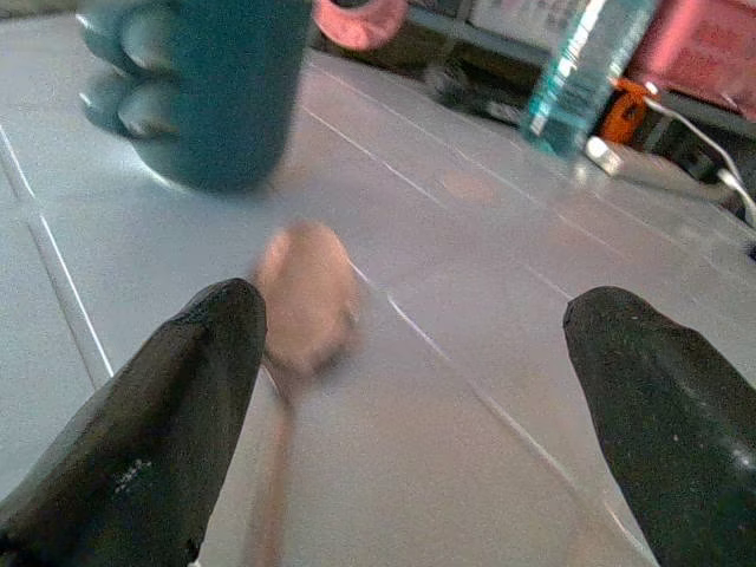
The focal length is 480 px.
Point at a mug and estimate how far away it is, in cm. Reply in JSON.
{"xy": [201, 88], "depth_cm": 17.4}
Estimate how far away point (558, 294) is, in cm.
23.1
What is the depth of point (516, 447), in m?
0.144
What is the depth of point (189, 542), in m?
0.068
